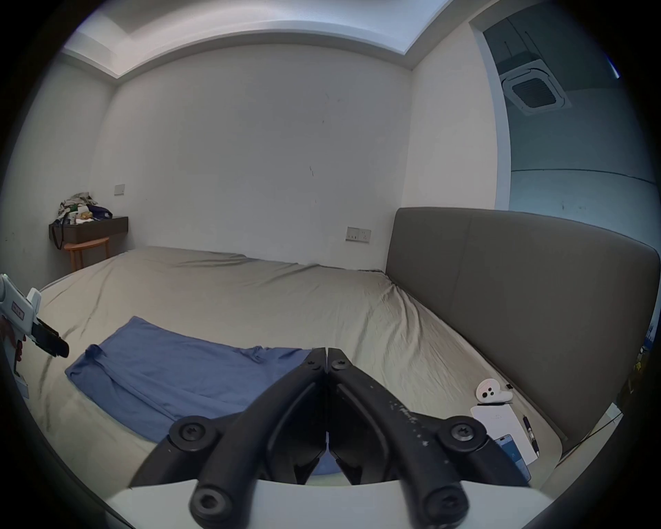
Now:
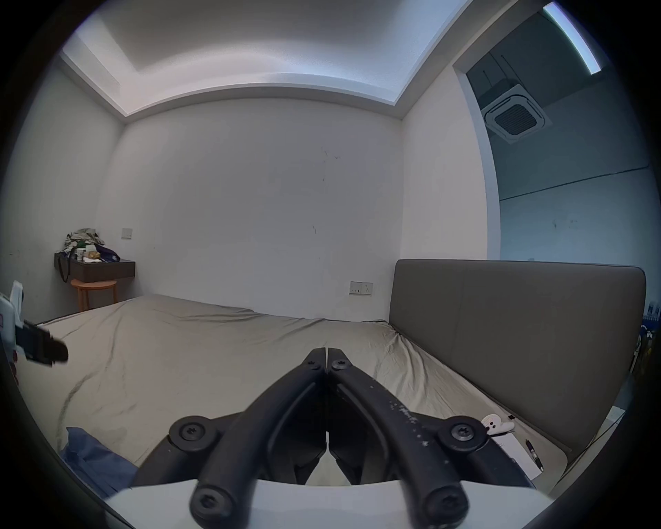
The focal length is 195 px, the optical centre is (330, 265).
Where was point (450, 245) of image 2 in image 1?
[455, 195]
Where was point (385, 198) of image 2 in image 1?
[389, 145]
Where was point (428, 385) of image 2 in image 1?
[423, 338]
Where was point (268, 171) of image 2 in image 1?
[264, 113]
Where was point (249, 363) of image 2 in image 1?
[235, 305]
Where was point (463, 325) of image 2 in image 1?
[463, 278]
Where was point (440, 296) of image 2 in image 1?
[440, 246]
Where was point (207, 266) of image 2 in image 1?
[199, 212]
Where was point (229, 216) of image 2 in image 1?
[223, 160]
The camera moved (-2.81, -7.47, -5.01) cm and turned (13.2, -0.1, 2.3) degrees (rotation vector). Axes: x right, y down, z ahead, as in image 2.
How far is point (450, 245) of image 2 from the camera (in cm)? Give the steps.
Match in image 1: (455, 195)
Lens distortion: too large to triangulate
Estimated depth ≈ 91.7 cm
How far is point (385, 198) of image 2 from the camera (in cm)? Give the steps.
Match in image 1: (389, 145)
Lens distortion: too large to triangulate
Estimated depth ≈ 146.0 cm
